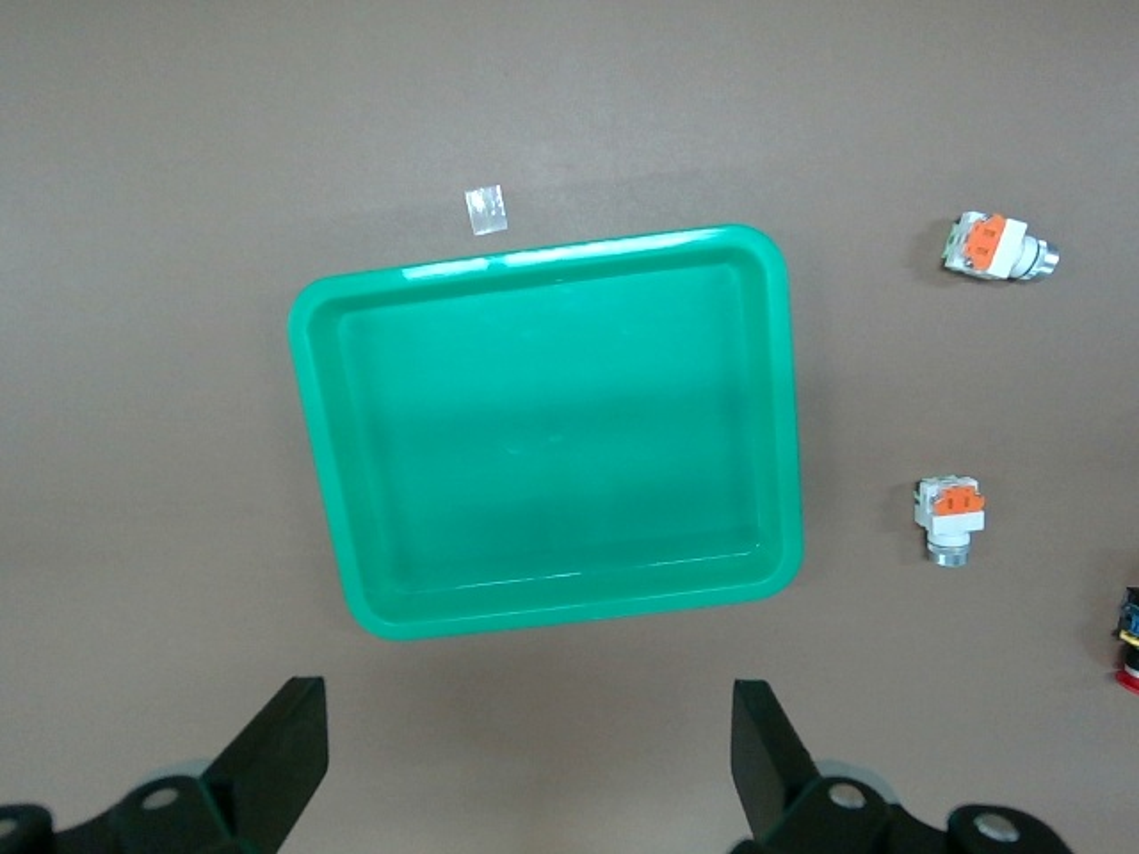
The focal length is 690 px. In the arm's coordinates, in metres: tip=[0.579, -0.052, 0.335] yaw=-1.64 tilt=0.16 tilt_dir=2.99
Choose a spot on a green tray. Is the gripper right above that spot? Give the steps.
Green tray: pixel (552, 431)
Going straight down, the gripper lands at: (566, 403)
Offset right in the picture ~ -0.011 m
Offset up in the picture ~ -0.021 m
Picture right, in the arm's axes = (cos(yaw), sin(yaw)) = (cos(-1.64), sin(-1.64)) = (-0.069, -0.998)
Picture up, in the arm's axes = (-sin(yaw), cos(yaw)) = (0.998, -0.069)
Move = offset right * picture right + offset up * picture up = -0.011 * (-0.069, -0.998) + (-0.021) * (0.998, -0.069) = (-0.020, 0.012) m
Goal = tip + move = (0.579, -0.052) + (-0.020, 0.012) = (0.559, -0.040) m
Length of the move = sqrt((-0.020)**2 + 0.012**2) = 0.023 m
Lined up (within 0.02 m)? 0.023 >= 0.02, so no
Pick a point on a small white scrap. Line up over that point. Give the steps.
Small white scrap: pixel (484, 203)
Going straight down, the gripper lands at: (566, 403)
Offset right in the picture ~ -0.054 m
Offset up in the picture ~ 0.140 m
Picture right, in the arm's axes = (cos(yaw), sin(yaw)) = (cos(-1.64), sin(-1.64)) = (-0.069, -0.998)
Picture up, in the arm's axes = (-sin(yaw), cos(yaw)) = (0.998, -0.069)
Move = offset right * picture right + offset up * picture up = -0.054 * (-0.069, -0.998) + 0.140 * (0.998, -0.069) = (0.143, 0.044) m
Goal = tip + move = (0.579, -0.052) + (0.143, 0.044) = (0.722, -0.008) m
Length of the move = sqrt(0.143**2 + 0.044**2) = 0.150 m
Lined up before the move (within 0.02 m)? 0.150 >= 0.02, so no
